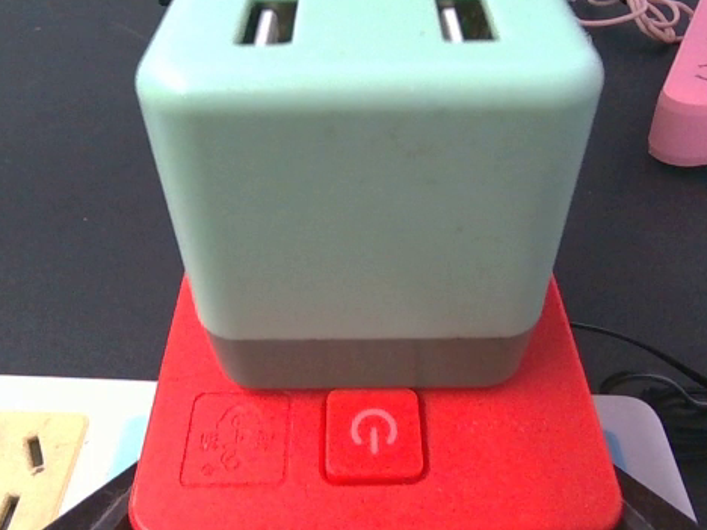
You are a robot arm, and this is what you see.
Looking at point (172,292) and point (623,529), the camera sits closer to point (623,529).
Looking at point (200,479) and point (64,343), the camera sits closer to point (200,479).
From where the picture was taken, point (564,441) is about 0.07 m away.
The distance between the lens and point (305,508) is 0.07 m.
